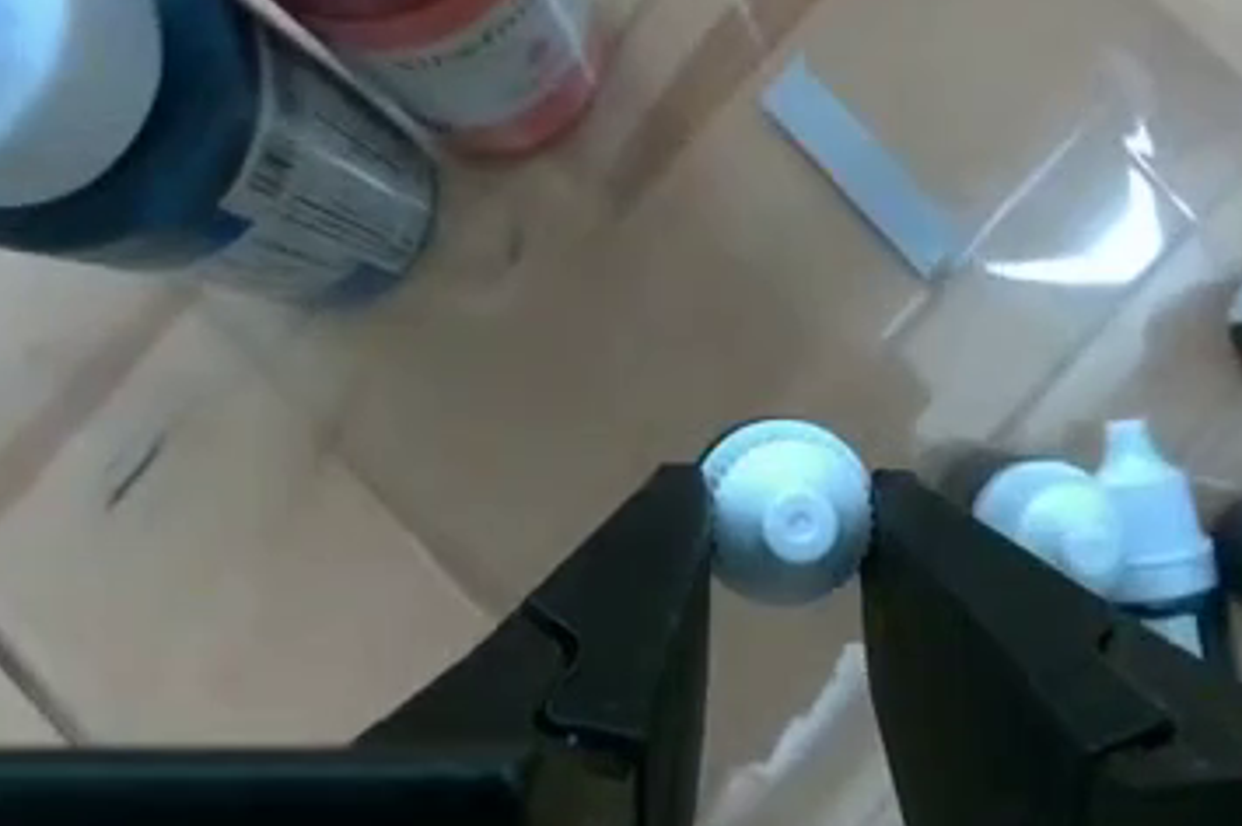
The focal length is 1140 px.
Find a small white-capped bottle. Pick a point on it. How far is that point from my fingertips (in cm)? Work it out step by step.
Where the fingertips would meet: pixel (807, 529), depth ≈ 11.0 cm
Small white-capped bottle: pixel (788, 477), depth ≈ 10.0 cm
Ahead = object depth − fingertip depth = 10.0 − 11.0 = -1.0 cm
Right of the fingertips ≈ -0.2 cm
Down from the fingertips ≈ -0.6 cm
Distance = √(ahead² + right² + down²) = √((-1.0)² + (-0.2)² + (-0.6)²) = 1.2 cm
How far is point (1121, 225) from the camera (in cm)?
18.5
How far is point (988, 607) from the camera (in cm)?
7.6
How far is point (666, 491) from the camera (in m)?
0.099
